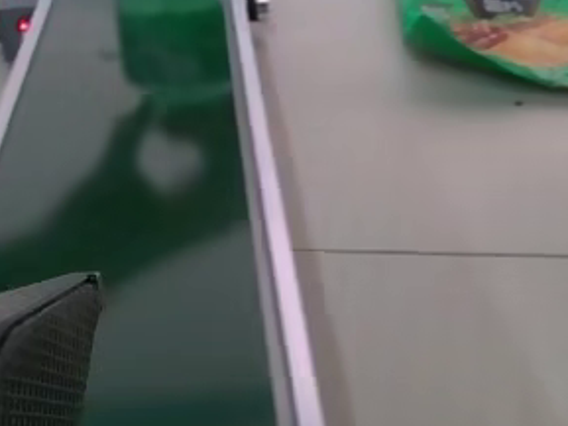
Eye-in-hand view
What's the z-distance of the green chip bag at (519, 6) from the camera? Round it. Tell me briefly.
Roughly 49 cm.
What's the z-distance of the surface at (494, 289) from the camera? Round it. Tell me briefly.
Roughly 31 cm.
What's the z-distance of the surface at (337, 71) from the camera? Round it. Tell me briefly.
Roughly 46 cm.
What's the z-distance of the surface at (557, 101) from the camera? Round it. Tell me briefly.
Roughly 43 cm.
What's the z-distance of the surface at (555, 226) from the camera? Round it. Tell me briefly.
Roughly 34 cm.
What's the z-distance of the surface at (388, 222) from the camera? Round it. Tell me briefly.
Roughly 34 cm.
what depth is the surface at (396, 348) at
Round it. Tell me briefly.
Roughly 29 cm from the viewpoint.
